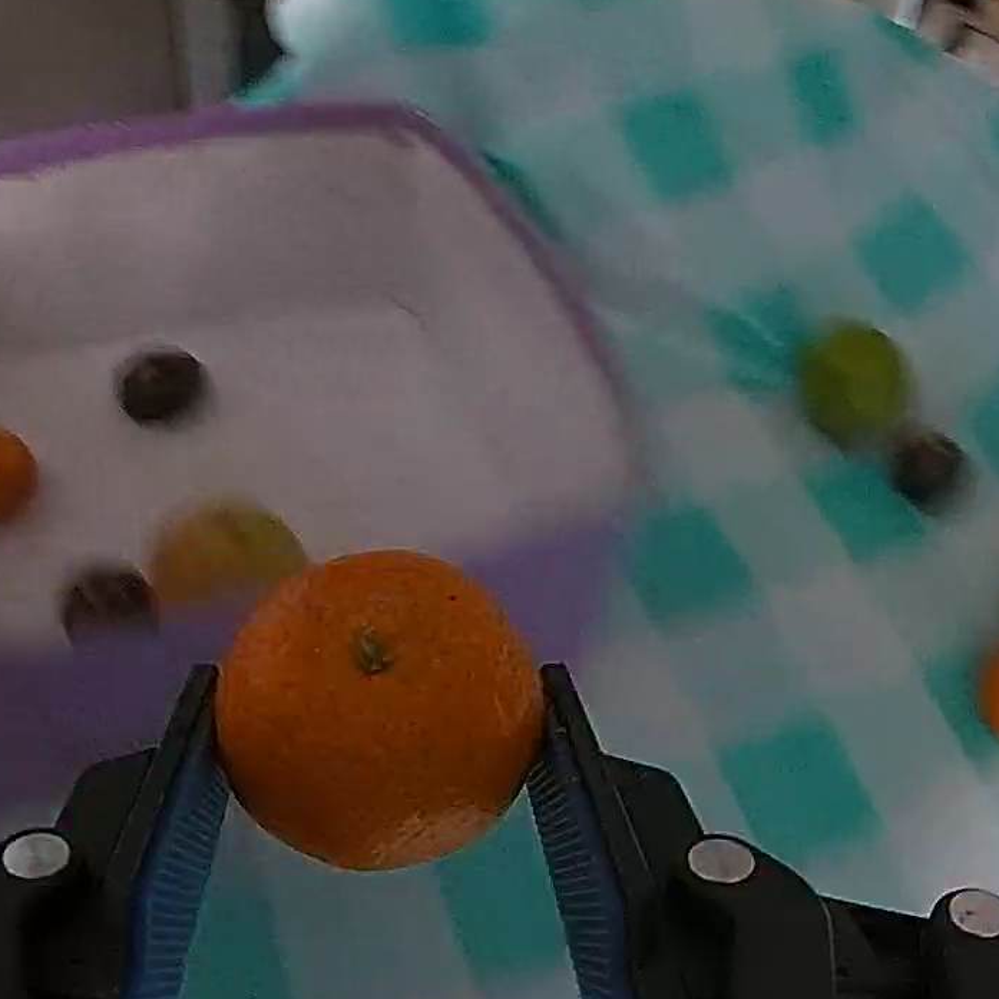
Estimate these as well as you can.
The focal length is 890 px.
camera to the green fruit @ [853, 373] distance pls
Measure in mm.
Approximately 380 millimetres.
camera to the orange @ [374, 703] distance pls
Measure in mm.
Approximately 101 millimetres.
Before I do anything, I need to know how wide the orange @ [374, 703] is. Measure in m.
Best guess: 0.041 metres.
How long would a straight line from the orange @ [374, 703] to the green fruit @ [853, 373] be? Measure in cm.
Around 36.9 centimetres.
